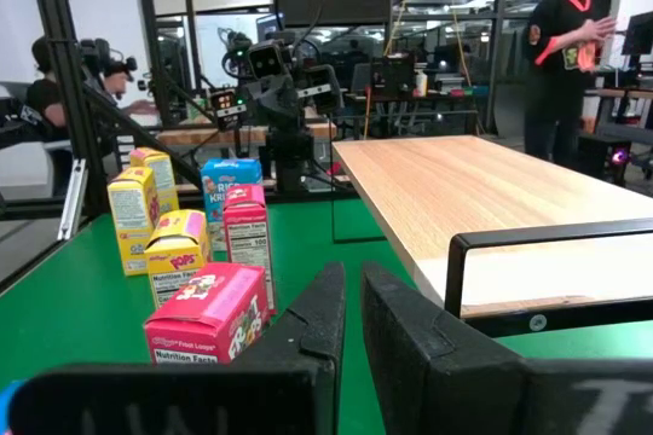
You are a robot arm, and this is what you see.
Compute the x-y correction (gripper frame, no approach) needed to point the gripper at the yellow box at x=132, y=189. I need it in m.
0.236 metres left; 0.081 metres down
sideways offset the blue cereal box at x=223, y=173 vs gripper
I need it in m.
0.142 metres left
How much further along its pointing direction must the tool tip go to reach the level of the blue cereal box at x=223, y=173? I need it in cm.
about 41.4 centimetres
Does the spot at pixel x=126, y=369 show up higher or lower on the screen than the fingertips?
lower
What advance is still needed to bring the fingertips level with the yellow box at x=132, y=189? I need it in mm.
about 354 millimetres
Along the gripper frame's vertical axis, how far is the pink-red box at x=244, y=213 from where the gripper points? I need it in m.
0.082 metres down
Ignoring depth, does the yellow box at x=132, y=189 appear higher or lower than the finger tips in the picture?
higher
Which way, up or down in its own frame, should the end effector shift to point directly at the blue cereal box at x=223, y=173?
down
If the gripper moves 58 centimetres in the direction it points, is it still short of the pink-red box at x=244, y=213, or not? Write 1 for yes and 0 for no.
0
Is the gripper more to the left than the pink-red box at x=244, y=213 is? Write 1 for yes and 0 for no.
0
